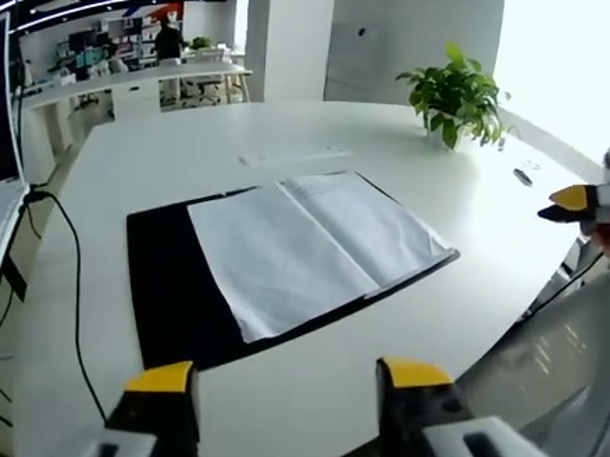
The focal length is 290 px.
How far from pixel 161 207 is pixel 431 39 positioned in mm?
3035

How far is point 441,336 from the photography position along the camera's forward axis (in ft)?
1.06

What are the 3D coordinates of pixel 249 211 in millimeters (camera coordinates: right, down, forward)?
(-93, -28, 487)

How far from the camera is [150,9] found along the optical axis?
4.45m

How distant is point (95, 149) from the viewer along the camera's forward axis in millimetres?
689

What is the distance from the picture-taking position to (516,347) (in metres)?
0.31

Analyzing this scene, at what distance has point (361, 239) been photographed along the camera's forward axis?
0.45 m

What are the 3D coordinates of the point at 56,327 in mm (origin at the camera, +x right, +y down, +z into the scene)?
(-312, 126, 254)

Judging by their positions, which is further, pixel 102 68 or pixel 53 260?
pixel 102 68

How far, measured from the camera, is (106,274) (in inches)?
13.41

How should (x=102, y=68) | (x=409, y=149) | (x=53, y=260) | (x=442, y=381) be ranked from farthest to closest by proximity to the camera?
1. (x=102, y=68)
2. (x=409, y=149)
3. (x=53, y=260)
4. (x=442, y=381)

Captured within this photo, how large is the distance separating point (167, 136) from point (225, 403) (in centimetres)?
76.7

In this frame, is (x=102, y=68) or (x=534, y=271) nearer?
(x=534, y=271)

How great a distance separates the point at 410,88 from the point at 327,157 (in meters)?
2.62

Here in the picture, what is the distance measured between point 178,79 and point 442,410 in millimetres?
4872

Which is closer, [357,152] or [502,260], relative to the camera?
[502,260]

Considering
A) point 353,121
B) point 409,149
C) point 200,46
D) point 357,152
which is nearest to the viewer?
point 357,152

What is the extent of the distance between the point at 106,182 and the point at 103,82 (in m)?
2.31

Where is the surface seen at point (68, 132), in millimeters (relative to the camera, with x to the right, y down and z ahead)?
(-2704, -1129, 2433)

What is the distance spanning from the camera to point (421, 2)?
221.2cm

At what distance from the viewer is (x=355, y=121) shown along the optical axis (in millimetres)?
1057

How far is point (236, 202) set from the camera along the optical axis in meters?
0.51

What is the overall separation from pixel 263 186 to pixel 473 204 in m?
0.49
